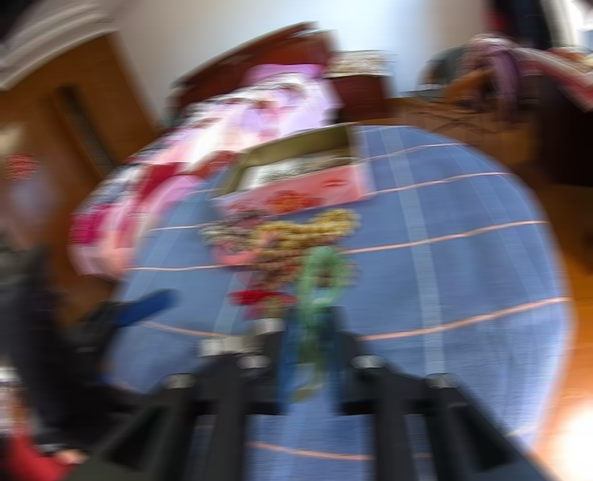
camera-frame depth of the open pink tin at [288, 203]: 29.8 cm
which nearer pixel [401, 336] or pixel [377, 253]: pixel [401, 336]
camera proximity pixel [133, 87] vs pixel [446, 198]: pixel [446, 198]
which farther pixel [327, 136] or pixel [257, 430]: pixel [327, 136]
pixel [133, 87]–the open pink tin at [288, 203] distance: 393.0 cm
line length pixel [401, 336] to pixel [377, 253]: 8.6 cm
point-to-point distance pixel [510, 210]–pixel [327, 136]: 29.2 cm
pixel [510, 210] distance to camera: 17.7 cm
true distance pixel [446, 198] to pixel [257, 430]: 27.9 cm
